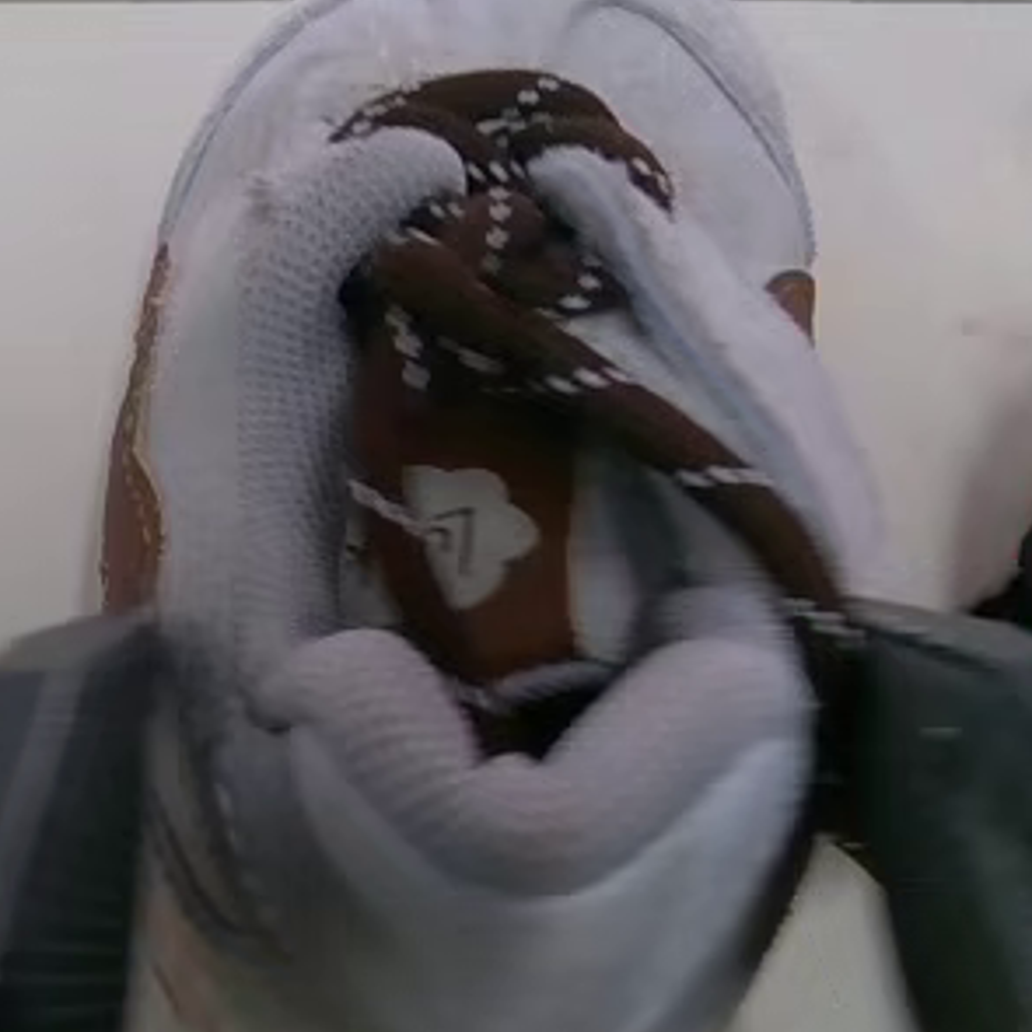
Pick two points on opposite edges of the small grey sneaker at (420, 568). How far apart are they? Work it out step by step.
Real size ≈ 5.4 cm
Opposite edges: (151, 604), (872, 510)
Size in the image = √((872 - 151)² + (604 - 510)²) = 727 px
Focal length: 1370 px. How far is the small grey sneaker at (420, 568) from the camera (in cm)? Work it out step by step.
Distance = focal length · real size / size in the image = 1370 · 5.4 / 727 = 10.2 cm
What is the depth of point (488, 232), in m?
0.101
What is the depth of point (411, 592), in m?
0.094
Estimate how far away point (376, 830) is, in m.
0.080
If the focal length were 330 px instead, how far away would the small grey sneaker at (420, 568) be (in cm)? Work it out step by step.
Distance = focal length · real size / size in the image = 330 · 5.4 / 727 = 2.5 cm
